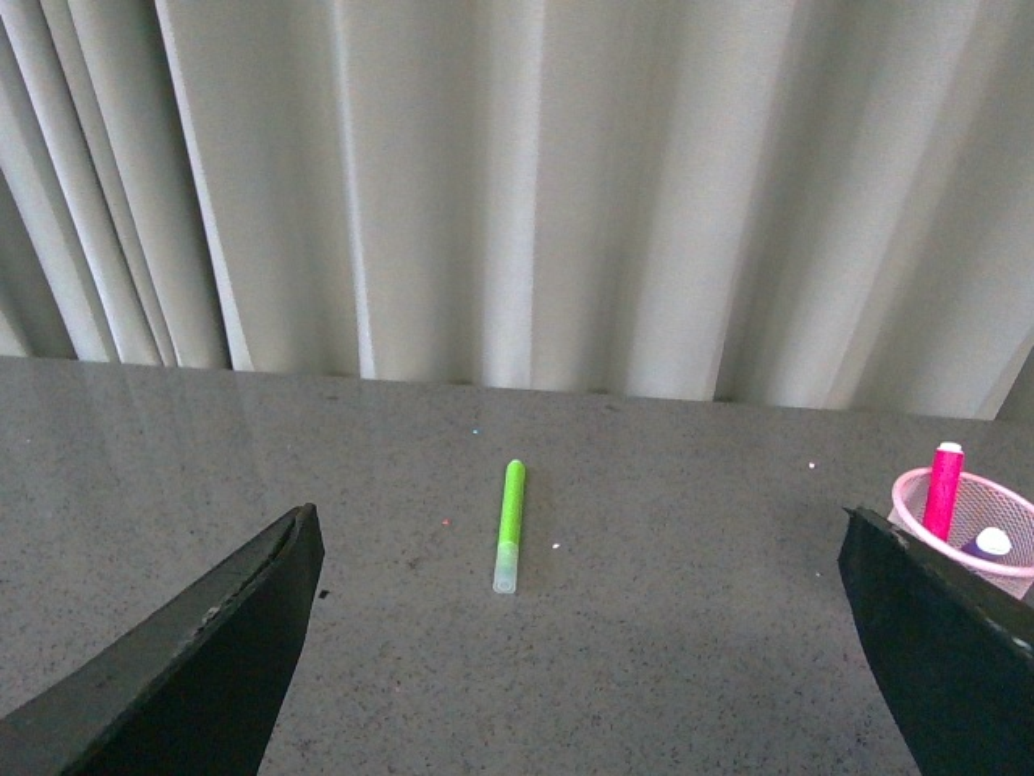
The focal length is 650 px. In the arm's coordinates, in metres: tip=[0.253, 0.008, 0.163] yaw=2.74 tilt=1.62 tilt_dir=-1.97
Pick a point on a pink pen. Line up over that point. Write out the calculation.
Pink pen: at (945, 469)
Going straight down, the gripper lands: below the image
Gap right in the image ≈ 0.264 m
Gap up in the image ≈ 0.251 m
Image right, in the arm's axes = (cos(yaw), sin(yaw)) = (cos(2.74), sin(2.74)) = (-0.920, 0.391)
Image up, in the arm's axes = (-sin(yaw), cos(yaw)) = (-0.391, -0.920)
Move = gap right × image right + gap up × image up = 0.264 × (-0.920, 0.391) + 0.251 × (-0.391, -0.920) = (-0.341, -0.128) m
New position = tip + move = (0.253, 0.008) + (-0.341, -0.128) = (-0.088, -0.120) m
Length of the move = √((-0.341)² + (-0.128)²) = 0.364 m
Lined up to begin with (within 0.02 m)? 0.364 ≥ 0.02, so no
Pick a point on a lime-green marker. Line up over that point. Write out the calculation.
Lime-green marker: at (504, 582)
Going straight down, the gripper lands: below the image
Gap right in the image ≈ -0.009 m
Gap up in the image ≈ 0.256 m
Image right, in the arm's axes = (cos(yaw), sin(yaw)) = (cos(2.74), sin(2.74)) = (-0.920, 0.391)
Image up, in the arm's axes = (-sin(yaw), cos(yaw)) = (-0.391, -0.920)
Move = gap right × image right + gap up × image up = -0.009 × (-0.920, 0.391) + 0.256 × (-0.391, -0.920) = (-0.092, -0.239) m
New position = tip + move = (0.253, 0.008) + (-0.092, -0.239) = (0.161, -0.231) m
Length of the move = √((-0.092)² + (-0.239)²) = 0.256 m
Lined up to begin with (within 0.02 m)? 0.256 ≥ 0.02, so no
